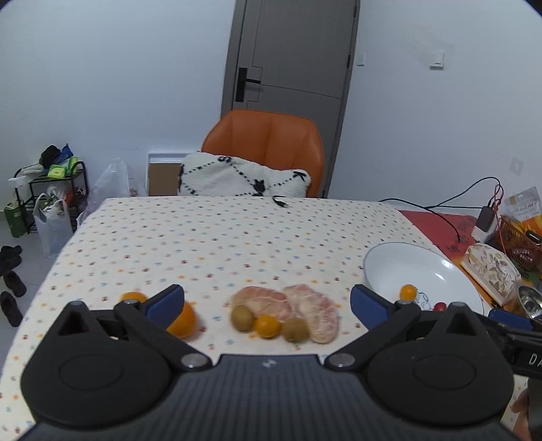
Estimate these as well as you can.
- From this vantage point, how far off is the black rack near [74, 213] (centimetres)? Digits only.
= 134.7
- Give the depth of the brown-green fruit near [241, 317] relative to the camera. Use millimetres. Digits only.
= 243
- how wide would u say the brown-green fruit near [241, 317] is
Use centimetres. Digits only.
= 2.4
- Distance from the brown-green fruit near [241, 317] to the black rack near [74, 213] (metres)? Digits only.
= 1.718
